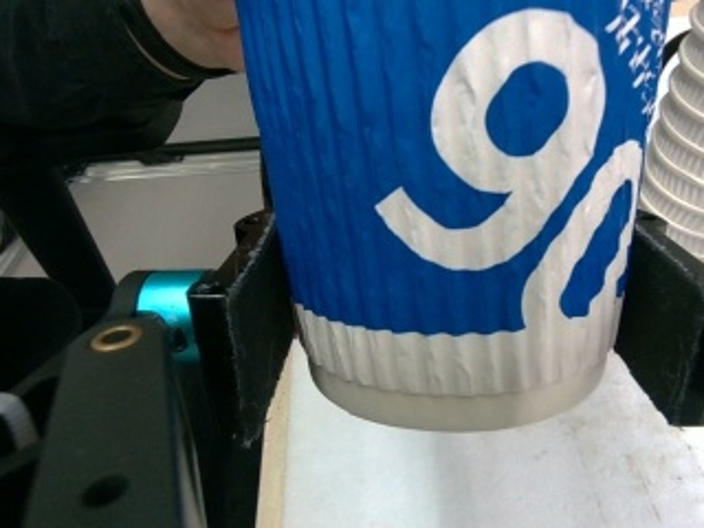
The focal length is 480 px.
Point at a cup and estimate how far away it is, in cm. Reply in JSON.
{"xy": [436, 166], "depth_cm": 6.5}
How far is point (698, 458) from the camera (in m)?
0.220
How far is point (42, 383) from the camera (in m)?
0.068
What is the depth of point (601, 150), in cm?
6.8
